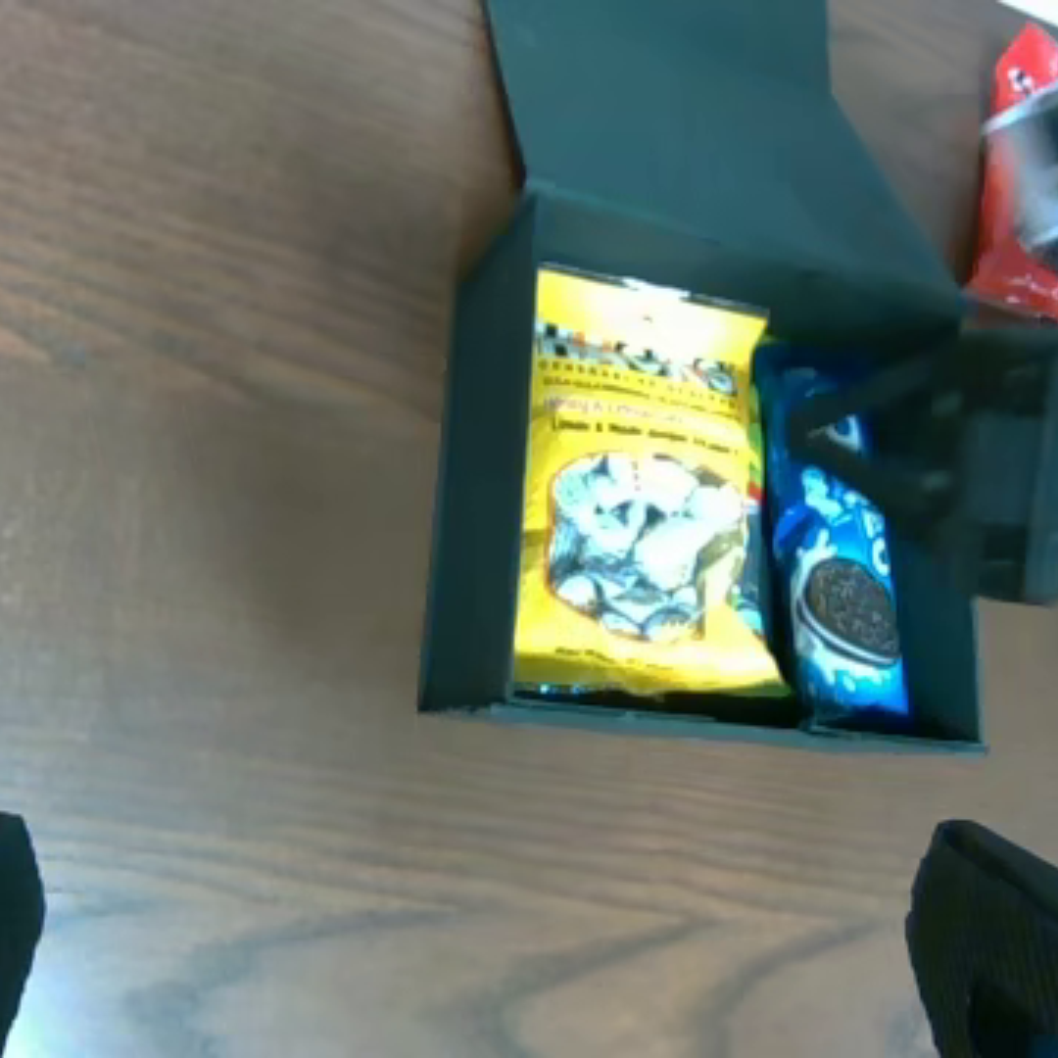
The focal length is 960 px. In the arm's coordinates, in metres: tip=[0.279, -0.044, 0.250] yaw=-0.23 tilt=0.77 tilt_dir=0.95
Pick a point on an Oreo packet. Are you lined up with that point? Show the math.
Oreo packet: at (830, 527)
Going straight down, the gripper lands at: (202, 795)
Gap right in the image ≈ 0.238 m
Gap up in the image ≈ 0.108 m
Image right, in the arm's axes = (cos(yaw), sin(yaw)) = (cos(-0.23), sin(-0.23)) = (0.974, -0.228)
Image up, in the arm's axes = (-sin(yaw), cos(yaw)) = (0.228, 0.974)
Move = gap right · image right + gap up · image up = 0.238 · (0.974, -0.228) + 0.108 · (0.228, 0.974) = (0.256, 0.051) m
New position = tip + move = (0.279, -0.044) + (0.256, 0.051) = (0.535, 0.007) m
Length of the move = √(0.256² + 0.051²) = 0.261 m
Lined up (within 0.02 m)? 0.261 ≥ 0.02, so no
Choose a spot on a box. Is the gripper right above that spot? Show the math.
Box: at (706, 189)
Going straight down, the gripper lands at: (202, 795)
Gap right in the image ≈ 0.167 m
Gap up in the image ≈ 0.233 m
Image right, in the arm's axes = (cos(yaw), sin(yaw)) = (cos(-0.23), sin(-0.23)) = (0.974, -0.228)
Image up, in the arm's axes = (-sin(yaw), cos(yaw)) = (0.228, 0.974)
Move = gap right · image right + gap up · image up = 0.167 · (0.974, -0.228) + 0.233 · (0.228, 0.974) = (0.216, 0.189) m
New position = tip + move = (0.279, -0.044) + (0.216, 0.189) = (0.495, 0.145) m
Length of the move = √(0.216² + 0.189²) = 0.287 m
Lined up (within 0.02 m)? 0.287 ≥ 0.02, so no
